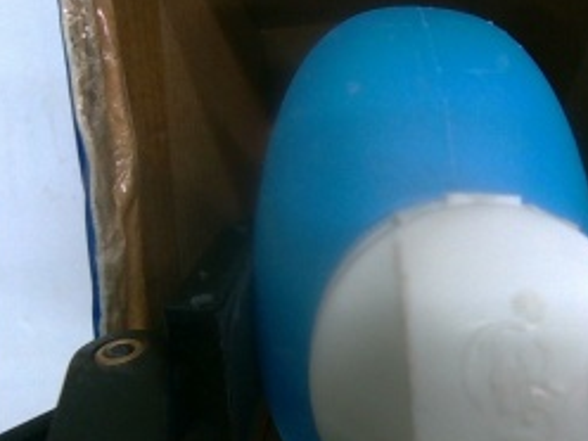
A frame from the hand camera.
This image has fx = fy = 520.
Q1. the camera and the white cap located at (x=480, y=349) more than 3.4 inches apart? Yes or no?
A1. No

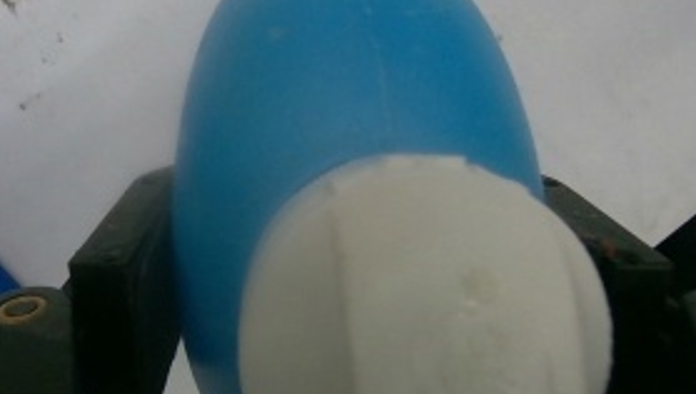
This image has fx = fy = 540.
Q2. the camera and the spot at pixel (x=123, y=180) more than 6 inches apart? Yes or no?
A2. Yes

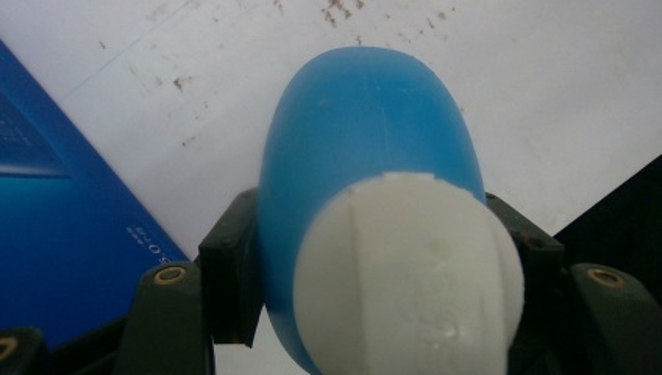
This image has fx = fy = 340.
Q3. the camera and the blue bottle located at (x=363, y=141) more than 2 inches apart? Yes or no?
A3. Yes

